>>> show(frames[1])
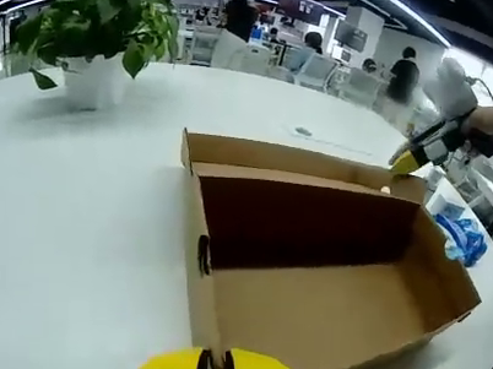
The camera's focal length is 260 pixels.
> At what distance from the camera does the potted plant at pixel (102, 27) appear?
34.4 centimeters
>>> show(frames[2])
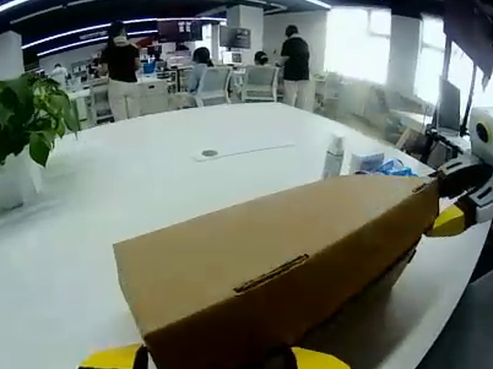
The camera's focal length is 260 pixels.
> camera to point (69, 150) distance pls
70.4 centimeters
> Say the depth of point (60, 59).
444.1 centimeters
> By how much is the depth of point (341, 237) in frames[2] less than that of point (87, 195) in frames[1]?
14.5 centimeters
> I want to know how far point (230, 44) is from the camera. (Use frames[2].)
339.9 centimeters
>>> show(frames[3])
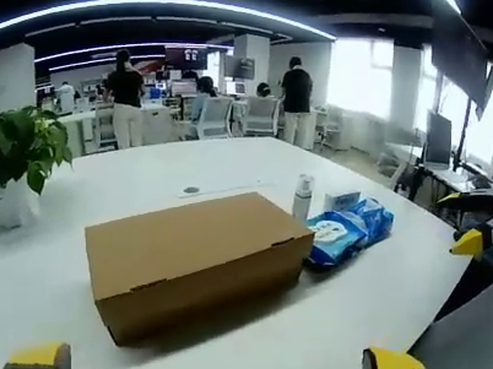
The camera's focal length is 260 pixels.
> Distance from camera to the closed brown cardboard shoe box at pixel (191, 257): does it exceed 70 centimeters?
nope
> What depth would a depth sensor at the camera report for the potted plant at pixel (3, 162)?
36.0 centimeters
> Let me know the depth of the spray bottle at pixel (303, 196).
49.9 centimeters
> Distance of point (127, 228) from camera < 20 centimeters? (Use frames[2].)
nope
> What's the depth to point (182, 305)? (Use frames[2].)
8.8 centimeters
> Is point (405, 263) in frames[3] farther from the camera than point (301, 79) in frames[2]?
nope
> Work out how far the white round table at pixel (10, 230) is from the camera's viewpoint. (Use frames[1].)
20.0 centimeters
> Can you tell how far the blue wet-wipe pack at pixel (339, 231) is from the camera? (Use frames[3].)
45.5 centimeters
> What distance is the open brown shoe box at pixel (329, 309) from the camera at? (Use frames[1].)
21.6 centimeters
